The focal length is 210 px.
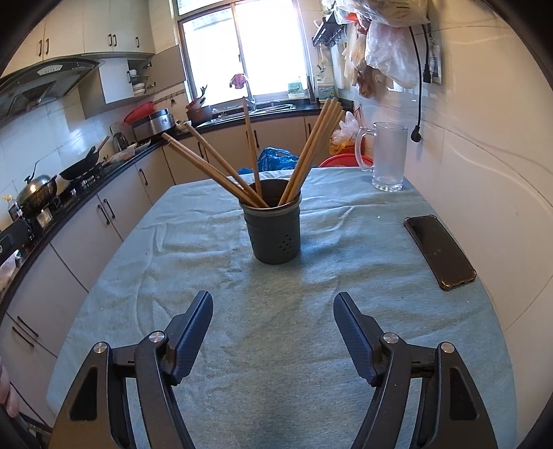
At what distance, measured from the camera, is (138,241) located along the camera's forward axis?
41.2cm

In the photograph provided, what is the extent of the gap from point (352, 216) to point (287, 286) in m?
0.194

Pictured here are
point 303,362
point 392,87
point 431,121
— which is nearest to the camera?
point 303,362

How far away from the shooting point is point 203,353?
21.5 cm

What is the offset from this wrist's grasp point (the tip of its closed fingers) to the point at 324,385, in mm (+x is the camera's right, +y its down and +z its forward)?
(50, 111, 43)

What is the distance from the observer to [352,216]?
375mm

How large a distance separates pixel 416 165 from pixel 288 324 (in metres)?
0.684

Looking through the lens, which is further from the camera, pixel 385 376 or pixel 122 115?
pixel 122 115

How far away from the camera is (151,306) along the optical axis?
0.899ft

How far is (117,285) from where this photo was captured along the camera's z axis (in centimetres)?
31.4

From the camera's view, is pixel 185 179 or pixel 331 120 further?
pixel 185 179

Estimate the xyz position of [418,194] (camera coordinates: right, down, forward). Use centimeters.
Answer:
(34.0, -10.3, 40.5)

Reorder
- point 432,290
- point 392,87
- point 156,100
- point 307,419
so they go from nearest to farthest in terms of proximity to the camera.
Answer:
point 307,419
point 432,290
point 392,87
point 156,100

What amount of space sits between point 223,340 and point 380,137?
46.9cm

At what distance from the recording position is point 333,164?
0.907m

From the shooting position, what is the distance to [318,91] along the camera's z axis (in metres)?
1.428

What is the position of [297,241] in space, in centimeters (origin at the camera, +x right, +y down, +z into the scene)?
(3.6, 0.5, 30.8)

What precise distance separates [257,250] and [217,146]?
133.5cm

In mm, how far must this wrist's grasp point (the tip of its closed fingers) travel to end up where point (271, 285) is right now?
158

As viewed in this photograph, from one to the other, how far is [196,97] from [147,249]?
195.0 centimetres

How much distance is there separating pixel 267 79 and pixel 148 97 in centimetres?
121.4

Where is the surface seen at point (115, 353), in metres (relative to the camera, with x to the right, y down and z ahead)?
(-0.065, 0.048, 0.060)

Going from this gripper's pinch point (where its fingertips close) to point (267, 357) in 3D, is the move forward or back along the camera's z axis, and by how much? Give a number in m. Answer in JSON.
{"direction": "forward", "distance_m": 0.076}

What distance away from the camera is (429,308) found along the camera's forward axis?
20.8 cm

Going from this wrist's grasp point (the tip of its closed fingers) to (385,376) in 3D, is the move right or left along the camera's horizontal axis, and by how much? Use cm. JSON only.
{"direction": "right", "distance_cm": 3.7}

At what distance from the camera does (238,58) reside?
1416 millimetres

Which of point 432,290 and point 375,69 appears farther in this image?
point 375,69
